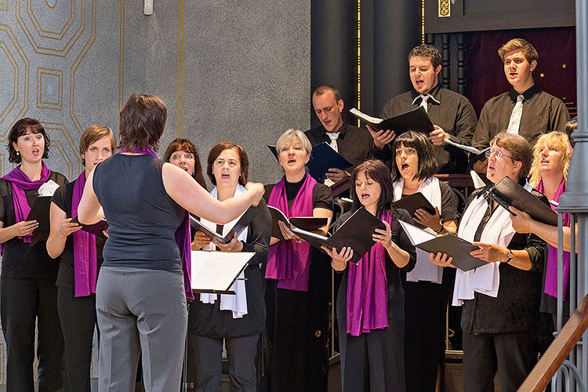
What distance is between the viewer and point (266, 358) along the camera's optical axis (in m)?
8.90

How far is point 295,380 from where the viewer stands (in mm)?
8467

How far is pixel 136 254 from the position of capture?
5.13m

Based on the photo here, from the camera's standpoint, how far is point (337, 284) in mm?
9776

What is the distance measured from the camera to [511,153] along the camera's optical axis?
717 cm

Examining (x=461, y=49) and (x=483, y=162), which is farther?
(x=461, y=49)

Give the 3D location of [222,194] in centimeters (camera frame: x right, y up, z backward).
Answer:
(-39, 1, -789)

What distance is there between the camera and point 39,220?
832cm

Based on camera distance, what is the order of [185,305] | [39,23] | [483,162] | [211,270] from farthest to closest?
1. [39,23]
2. [483,162]
3. [211,270]
4. [185,305]

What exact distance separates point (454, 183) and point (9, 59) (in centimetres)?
387

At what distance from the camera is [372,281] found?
7.43 metres

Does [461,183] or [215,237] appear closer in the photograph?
[215,237]

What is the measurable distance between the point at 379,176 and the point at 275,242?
3.44ft

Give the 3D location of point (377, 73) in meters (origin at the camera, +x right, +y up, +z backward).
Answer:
(0.67, 0.99, -11.78)

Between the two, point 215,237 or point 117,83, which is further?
point 117,83

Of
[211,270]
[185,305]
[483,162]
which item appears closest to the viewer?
[185,305]

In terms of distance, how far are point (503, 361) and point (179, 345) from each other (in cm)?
211

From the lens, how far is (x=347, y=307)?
7.45 meters

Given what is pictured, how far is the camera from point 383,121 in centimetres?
862

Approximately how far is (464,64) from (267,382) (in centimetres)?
474

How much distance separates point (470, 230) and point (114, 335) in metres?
2.59

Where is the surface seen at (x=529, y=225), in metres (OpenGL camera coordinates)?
(1.03, -0.13, -6.41)

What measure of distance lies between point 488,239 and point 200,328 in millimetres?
1497
